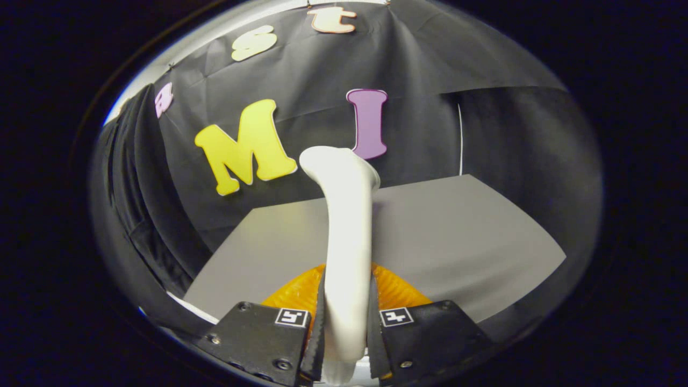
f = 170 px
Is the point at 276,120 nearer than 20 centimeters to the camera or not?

Nope

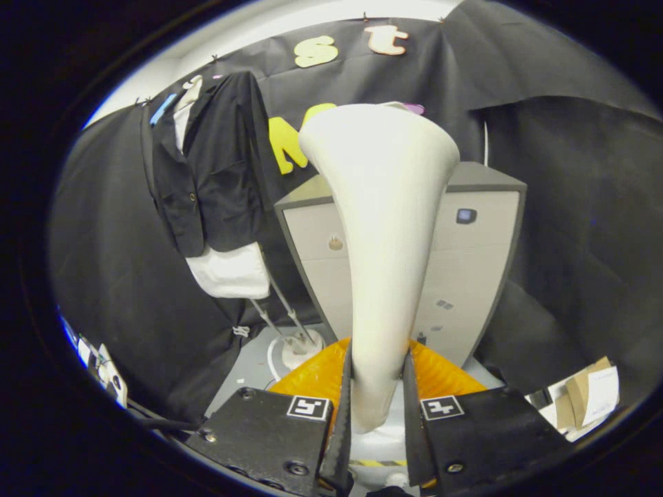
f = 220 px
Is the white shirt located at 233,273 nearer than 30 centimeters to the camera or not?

Nope

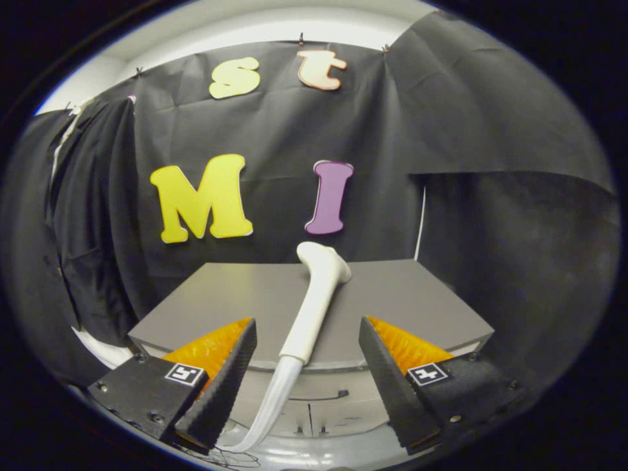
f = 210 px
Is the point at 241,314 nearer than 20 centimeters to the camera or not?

Nope

